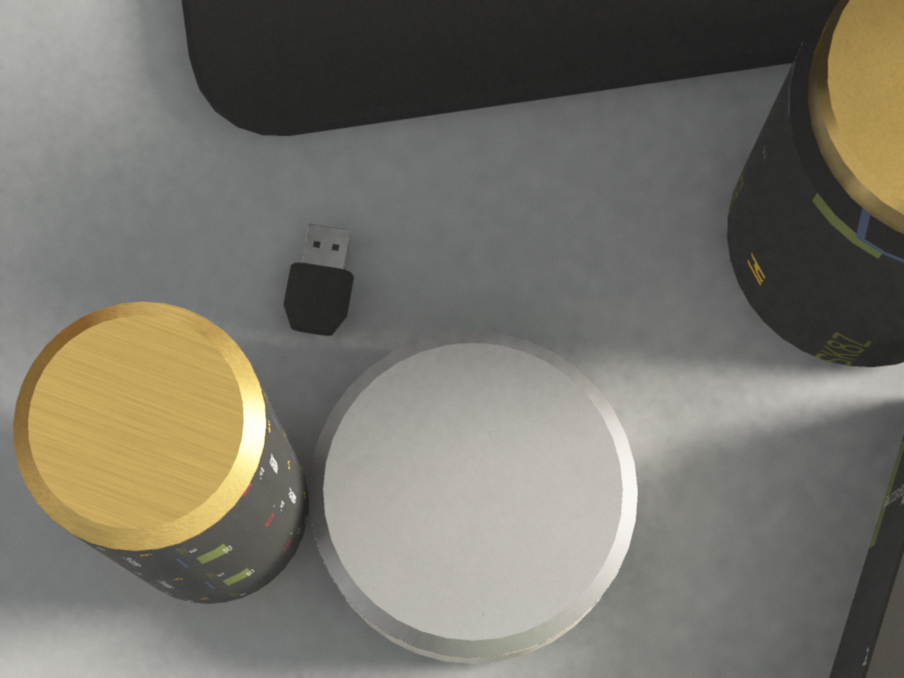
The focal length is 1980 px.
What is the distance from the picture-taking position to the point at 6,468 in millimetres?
545

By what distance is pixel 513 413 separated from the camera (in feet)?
1.680

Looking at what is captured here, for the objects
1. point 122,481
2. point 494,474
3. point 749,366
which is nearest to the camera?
point 122,481

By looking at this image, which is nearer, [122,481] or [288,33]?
[122,481]

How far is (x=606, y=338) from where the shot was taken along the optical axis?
552 millimetres

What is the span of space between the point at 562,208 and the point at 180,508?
0.190 metres

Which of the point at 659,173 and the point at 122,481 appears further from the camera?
the point at 659,173

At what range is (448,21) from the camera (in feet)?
1.845

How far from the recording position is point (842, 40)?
0.432 meters

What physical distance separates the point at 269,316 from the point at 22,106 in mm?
95

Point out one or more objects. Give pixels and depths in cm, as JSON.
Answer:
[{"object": "USB stick", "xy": [320, 282], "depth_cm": 54.6}]

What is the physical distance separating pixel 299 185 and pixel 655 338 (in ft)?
0.359

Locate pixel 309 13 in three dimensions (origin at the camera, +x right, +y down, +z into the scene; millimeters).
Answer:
(-41, -93, 563)

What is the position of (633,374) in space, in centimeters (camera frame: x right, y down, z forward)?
(5.0, 1.0, 55.0)

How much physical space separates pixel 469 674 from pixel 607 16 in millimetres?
189

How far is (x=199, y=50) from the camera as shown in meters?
0.561

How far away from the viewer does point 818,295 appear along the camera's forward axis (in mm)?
495

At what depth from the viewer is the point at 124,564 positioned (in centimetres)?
45.0
